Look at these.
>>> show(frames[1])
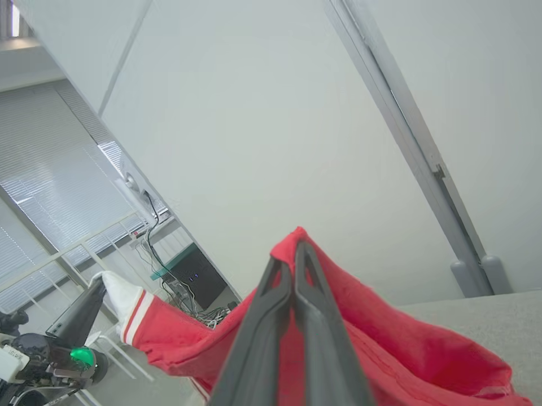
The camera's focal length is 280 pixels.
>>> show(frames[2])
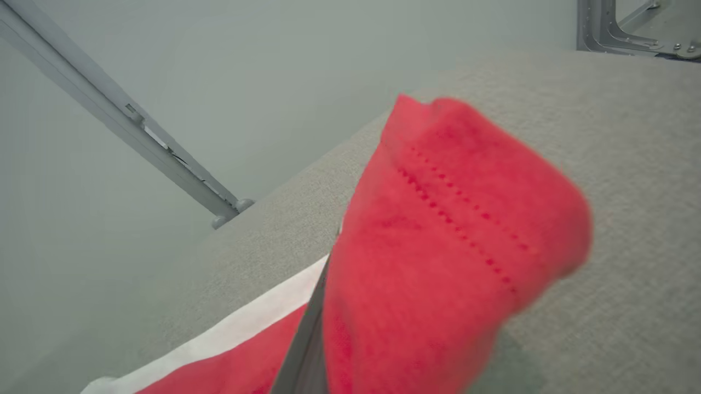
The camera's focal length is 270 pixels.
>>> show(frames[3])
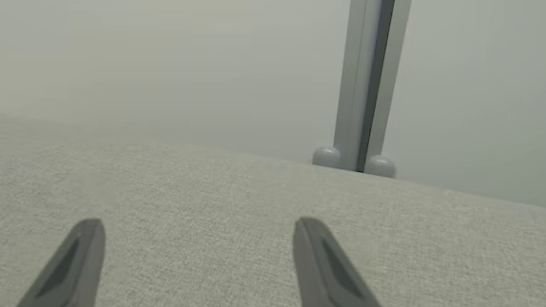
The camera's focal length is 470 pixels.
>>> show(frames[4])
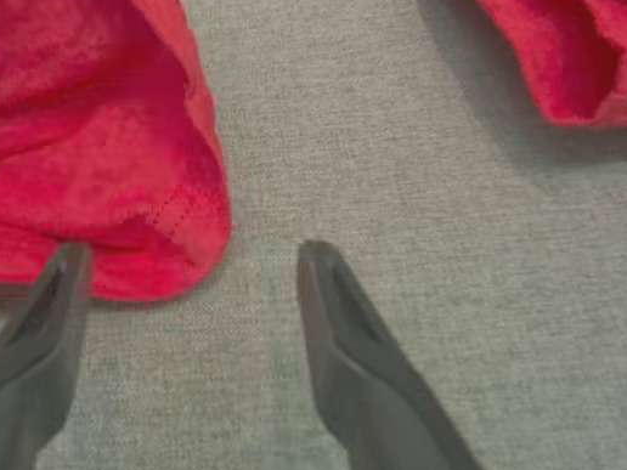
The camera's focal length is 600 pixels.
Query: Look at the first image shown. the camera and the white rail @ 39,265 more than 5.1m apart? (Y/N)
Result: N
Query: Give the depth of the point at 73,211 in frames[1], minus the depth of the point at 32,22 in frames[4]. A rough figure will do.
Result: 2.5m
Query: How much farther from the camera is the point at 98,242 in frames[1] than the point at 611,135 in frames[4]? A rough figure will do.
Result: 2.4m
